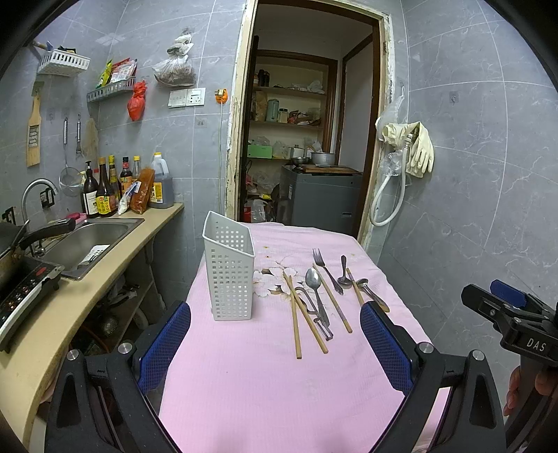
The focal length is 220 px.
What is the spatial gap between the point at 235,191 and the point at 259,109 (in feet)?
4.52

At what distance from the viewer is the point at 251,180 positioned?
2041 millimetres

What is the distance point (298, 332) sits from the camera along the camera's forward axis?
0.35 m

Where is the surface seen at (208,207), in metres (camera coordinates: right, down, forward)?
(-0.315, -0.168, 0.965)

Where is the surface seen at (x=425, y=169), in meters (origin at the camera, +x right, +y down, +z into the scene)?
(0.612, -0.302, 0.682)

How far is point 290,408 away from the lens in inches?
8.71

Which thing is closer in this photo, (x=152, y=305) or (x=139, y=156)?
(x=139, y=156)

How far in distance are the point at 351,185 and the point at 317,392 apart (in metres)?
1.33

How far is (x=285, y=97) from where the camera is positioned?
6.097 ft

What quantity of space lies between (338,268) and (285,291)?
0.18m

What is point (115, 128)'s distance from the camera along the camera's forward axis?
2.376ft

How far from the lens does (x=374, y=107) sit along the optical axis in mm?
866

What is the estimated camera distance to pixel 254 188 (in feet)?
7.06

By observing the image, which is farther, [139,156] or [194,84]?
[139,156]

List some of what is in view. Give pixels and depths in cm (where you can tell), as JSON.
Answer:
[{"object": "stove", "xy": [24, 289]}, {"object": "sink", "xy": [84, 240]}, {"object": "pink tablecloth", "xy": [265, 380], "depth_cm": 26.2}, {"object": "doorway", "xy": [307, 139], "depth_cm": 200.3}, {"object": "white perforated utensil holder", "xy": [228, 275], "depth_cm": 31.9}]

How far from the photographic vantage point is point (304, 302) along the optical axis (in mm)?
430

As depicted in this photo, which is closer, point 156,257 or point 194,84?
point 194,84

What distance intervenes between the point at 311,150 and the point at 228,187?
130.5cm
